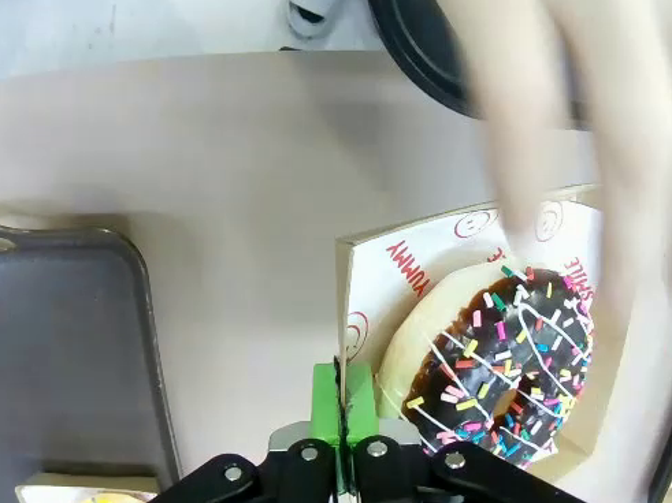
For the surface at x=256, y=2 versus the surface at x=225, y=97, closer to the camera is the surface at x=225, y=97.
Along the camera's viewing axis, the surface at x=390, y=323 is 15.4 cm out.
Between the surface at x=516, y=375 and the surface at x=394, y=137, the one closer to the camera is the surface at x=516, y=375.
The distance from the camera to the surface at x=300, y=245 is 32.7 cm.
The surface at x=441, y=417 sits 15.5 cm from the camera.
